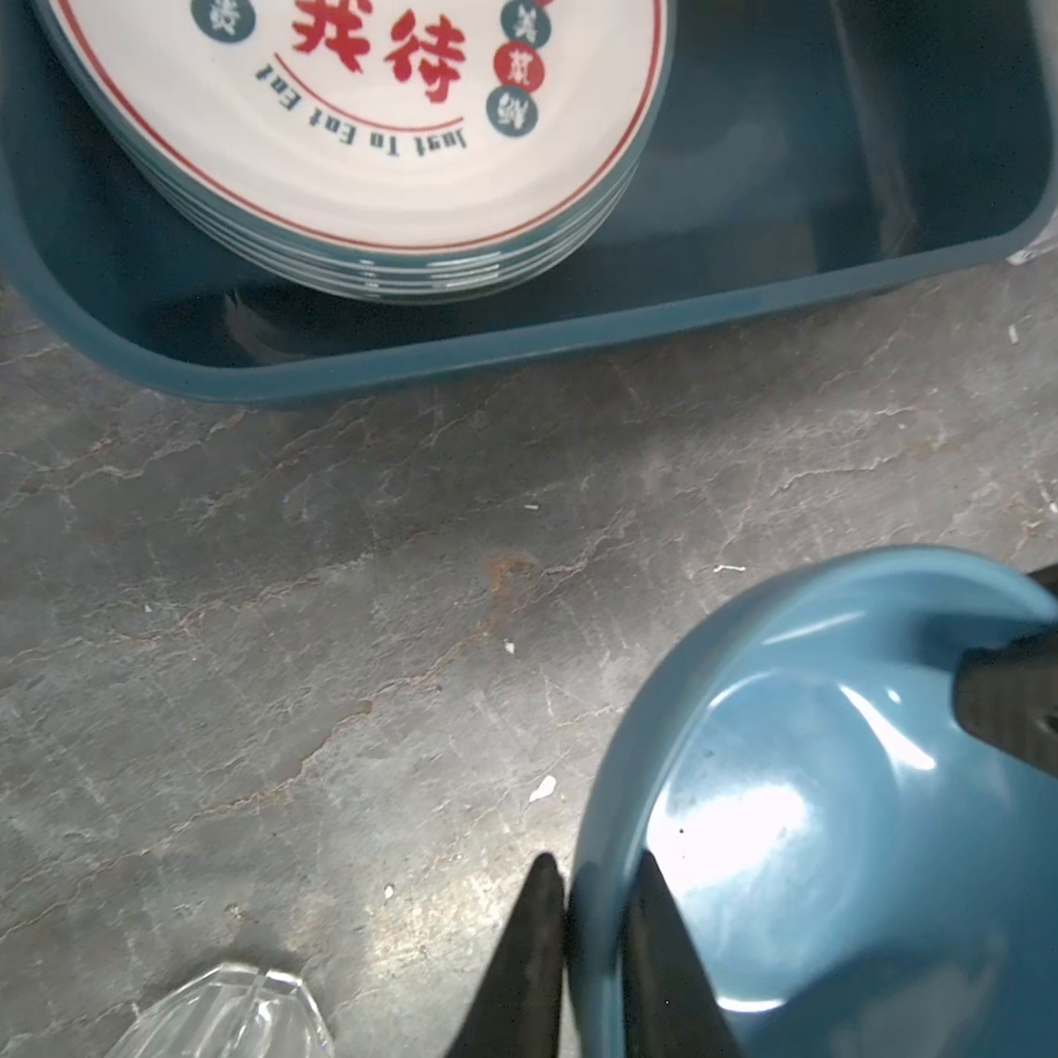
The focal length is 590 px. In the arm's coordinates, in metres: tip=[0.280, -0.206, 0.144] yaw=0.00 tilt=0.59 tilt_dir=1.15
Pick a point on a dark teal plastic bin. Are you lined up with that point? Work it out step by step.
Dark teal plastic bin: pixel (580, 338)
Where the gripper would land: (589, 881)
Error right in the image ~ 0.017 m
Error up in the image ~ 0.111 m
Image right, in the arm's axes = (cos(yaw), sin(yaw)) = (cos(0.00), sin(0.00)) = (1.000, 0.000)
Image up, in the arm's axes = (-sin(yaw), cos(yaw)) = (0.000, 1.000)
Move = error right * image right + error up * image up = 0.017 * (1.000, 0.000) + 0.111 * (0.000, 1.000) = (0.017, 0.111) m
New position = tip + move = (0.280, -0.206) + (0.017, 0.111) = (0.297, -0.095) m
Length of the move = sqrt(0.017**2 + 0.111**2) = 0.112 m
Lined up (within 0.02 m)? 0.112 >= 0.02, so no
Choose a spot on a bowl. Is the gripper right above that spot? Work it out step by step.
Bowl: pixel (899, 825)
Where the gripper would land: (589, 881)
Error right in the image ~ 0.077 m
Error up in the image ~ -0.007 m (measured parallel to the ground, though from here the point appears above the landing spot)
Image right, in the arm's axes = (cos(yaw), sin(yaw)) = (cos(0.00), sin(0.00)) = (1.000, 0.000)
Image up, in the arm's axes = (-sin(yaw), cos(yaw)) = (0.000, 1.000)
Move = error right * image right + error up * image up = 0.077 * (1.000, 0.000) + (-0.007) * (0.000, 1.000) = (0.077, -0.007) m
New position = tip + move = (0.280, -0.206) + (0.077, -0.007) = (0.357, -0.213) m
Length of the move = sqrt(0.077**2 + (-0.007)**2) = 0.077 m
Lined up (within 0.02 m)? 0.077 >= 0.02, so no
